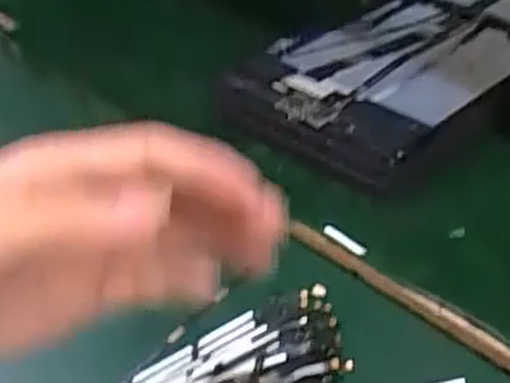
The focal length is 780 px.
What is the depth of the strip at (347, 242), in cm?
42.4
